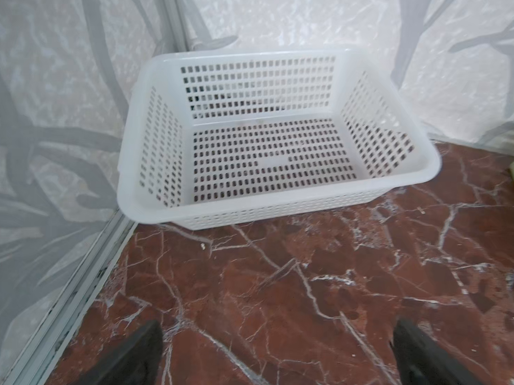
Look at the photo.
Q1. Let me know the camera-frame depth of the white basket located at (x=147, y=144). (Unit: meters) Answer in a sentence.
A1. The estimated depth of the white basket located at (x=147, y=144) from the camera is 0.281 m.

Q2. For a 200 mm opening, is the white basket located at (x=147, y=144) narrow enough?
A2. no

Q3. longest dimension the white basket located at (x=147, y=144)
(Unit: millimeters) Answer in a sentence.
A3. Tip to tip, the white basket located at (x=147, y=144) measures about 353 mm.

